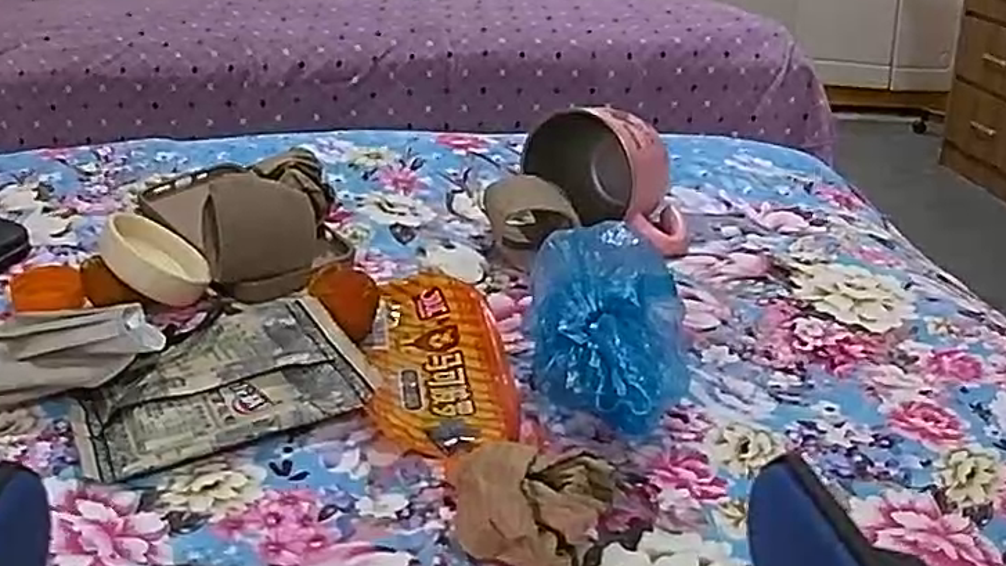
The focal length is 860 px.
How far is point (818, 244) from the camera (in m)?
0.464
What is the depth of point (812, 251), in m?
0.457
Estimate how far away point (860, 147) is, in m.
2.324
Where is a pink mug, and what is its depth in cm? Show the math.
Location: (602, 157)
Opposite edges: (552, 116), (688, 239)
Apparent size = sqrt((688 - 552)^2 + (239 - 116)^2) = 183 px
True size ≈ 10.9 cm
Distance from the camera = focal length * true size / apparent size = 860 * 10.9 / 183 = 51.2 cm
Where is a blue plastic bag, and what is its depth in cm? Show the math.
Location: (602, 294)
Opposite edges: (530, 333), (682, 328)
Apparent size = sqrt((682 - 530)^2 + (333 - 328)^2) = 152 px
True size ≈ 6.3 cm
Distance from the camera = focal length * true size / apparent size = 860 * 6.3 / 152 = 35.6 cm
